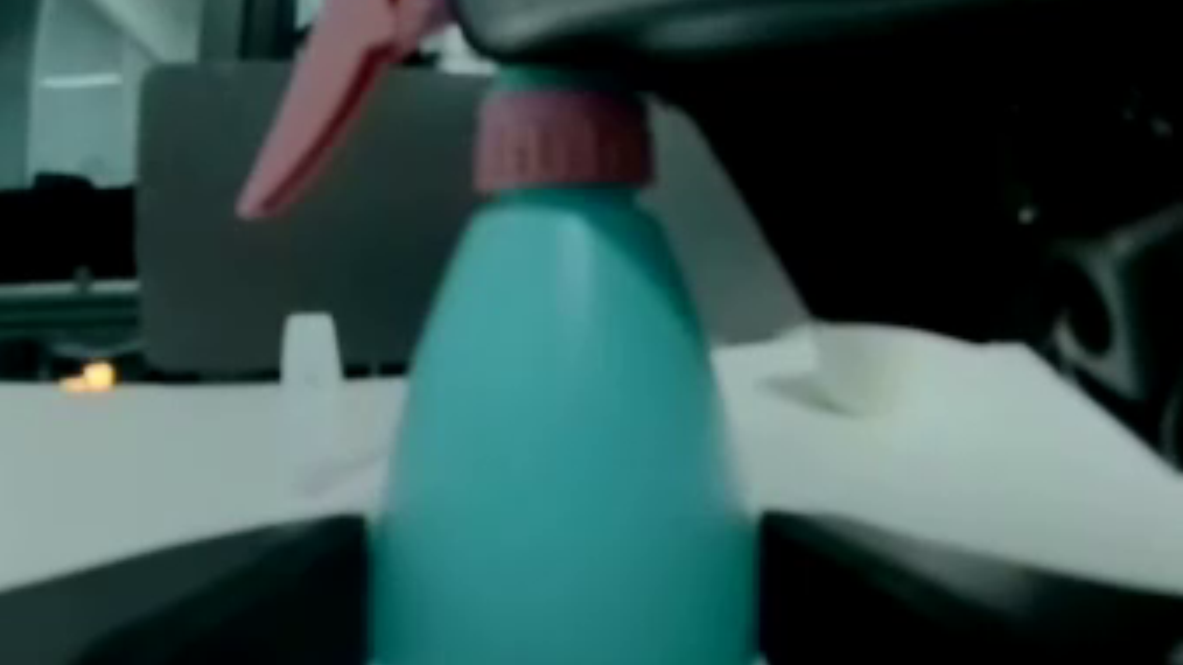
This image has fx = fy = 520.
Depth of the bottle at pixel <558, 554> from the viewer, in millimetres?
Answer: 49 mm
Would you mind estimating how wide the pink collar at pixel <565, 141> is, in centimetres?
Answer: 1.6 cm
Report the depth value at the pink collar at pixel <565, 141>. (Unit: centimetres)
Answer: 7.9 cm
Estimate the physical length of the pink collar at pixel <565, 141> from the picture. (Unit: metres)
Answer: 0.029 m
